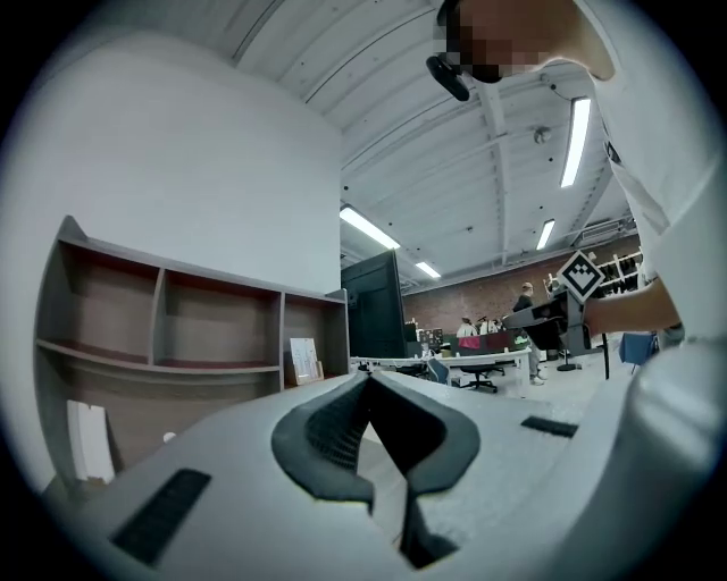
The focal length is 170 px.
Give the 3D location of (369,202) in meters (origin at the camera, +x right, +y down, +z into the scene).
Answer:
(0.052, -1.235, 2.320)

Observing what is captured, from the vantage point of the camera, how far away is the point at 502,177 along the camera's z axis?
157.5 cm

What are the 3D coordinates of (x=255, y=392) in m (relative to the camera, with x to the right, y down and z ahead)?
(-0.347, 0.326, 0.436)

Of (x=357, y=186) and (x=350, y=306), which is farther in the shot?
(x=357, y=186)

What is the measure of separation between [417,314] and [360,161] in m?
4.249

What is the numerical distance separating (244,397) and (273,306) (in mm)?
300

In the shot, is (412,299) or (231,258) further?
(412,299)

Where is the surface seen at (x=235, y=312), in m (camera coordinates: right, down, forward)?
(-0.409, 0.077, 0.463)

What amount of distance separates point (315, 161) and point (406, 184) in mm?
1511

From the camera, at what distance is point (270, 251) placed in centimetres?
59.5

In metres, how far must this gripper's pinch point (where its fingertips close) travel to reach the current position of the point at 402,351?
0.956

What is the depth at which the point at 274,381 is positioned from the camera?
426 millimetres

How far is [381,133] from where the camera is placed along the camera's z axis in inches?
53.68

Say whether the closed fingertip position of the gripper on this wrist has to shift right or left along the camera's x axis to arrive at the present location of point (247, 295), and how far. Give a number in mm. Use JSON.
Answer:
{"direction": "left", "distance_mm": 386}

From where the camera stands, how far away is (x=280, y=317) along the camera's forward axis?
0.451 m

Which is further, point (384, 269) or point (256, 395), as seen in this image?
point (384, 269)

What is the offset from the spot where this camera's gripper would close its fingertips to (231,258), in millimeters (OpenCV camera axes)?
(-448, -152, 364)

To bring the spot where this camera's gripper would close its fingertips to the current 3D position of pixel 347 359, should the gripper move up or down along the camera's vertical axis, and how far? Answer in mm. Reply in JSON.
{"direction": "down", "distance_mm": 211}

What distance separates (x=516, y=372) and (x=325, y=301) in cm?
460.6

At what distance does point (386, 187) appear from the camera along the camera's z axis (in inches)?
81.90

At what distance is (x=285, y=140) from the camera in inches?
29.14

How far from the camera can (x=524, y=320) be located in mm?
230

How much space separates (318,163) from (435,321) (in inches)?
184.89

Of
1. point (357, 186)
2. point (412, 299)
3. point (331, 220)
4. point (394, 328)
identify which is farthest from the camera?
point (412, 299)

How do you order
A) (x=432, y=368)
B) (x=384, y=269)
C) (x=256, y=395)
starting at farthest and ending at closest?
(x=432, y=368) > (x=384, y=269) > (x=256, y=395)

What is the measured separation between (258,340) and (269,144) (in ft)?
3.034

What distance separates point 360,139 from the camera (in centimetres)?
141.9
